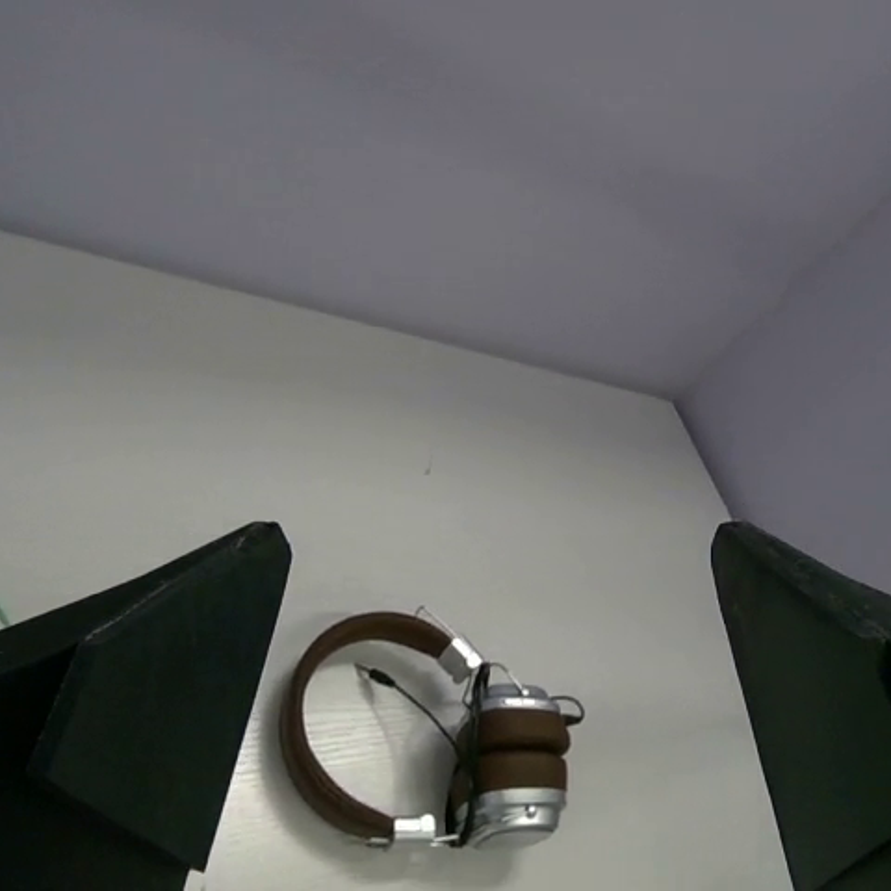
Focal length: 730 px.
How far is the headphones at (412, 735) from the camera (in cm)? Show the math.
Real size ≈ 18.6 cm
Opposite edges: (283, 708), (565, 767)
Size in pixels = √((565 - 283)² + (767 - 708)²) = 288 px
Depth = focal length · real size / size in pixels = 730 · 18.6 / 288 = 47.1 cm
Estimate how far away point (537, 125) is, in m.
0.643
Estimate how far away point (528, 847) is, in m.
0.502
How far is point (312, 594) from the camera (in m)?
0.529
